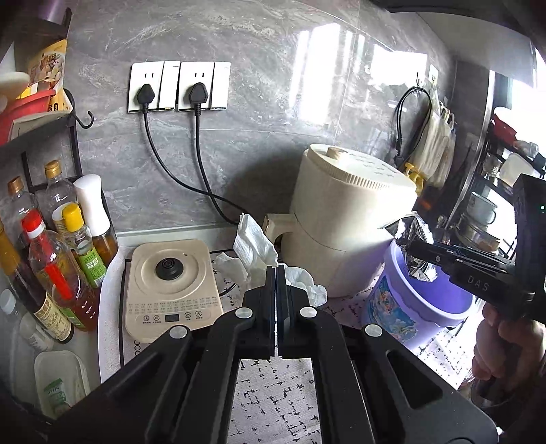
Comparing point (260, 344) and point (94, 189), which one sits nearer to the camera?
point (260, 344)

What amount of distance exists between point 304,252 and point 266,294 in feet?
0.897

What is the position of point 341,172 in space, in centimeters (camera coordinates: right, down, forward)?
(9.5, -6.4, 27.4)

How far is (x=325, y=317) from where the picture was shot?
74 millimetres

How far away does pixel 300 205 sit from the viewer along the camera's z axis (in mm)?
367

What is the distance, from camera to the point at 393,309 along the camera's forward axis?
0.256 m

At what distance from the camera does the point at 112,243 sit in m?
0.318

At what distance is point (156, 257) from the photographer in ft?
1.237

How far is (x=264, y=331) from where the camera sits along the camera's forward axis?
0.239 feet

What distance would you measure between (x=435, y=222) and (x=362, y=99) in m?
0.523

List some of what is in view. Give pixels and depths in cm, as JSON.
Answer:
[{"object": "wrapper", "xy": [421, 268], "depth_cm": 17.8}, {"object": "crumpled white tissue", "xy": [254, 251], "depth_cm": 14.5}]

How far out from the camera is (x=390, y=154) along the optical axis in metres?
0.554

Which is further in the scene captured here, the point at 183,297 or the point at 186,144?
the point at 186,144

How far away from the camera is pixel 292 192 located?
1.633 ft

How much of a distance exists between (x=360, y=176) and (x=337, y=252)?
0.414 ft

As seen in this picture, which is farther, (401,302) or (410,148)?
(410,148)

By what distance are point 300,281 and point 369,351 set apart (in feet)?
0.304

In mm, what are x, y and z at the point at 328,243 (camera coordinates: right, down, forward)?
(88, 37, 319)
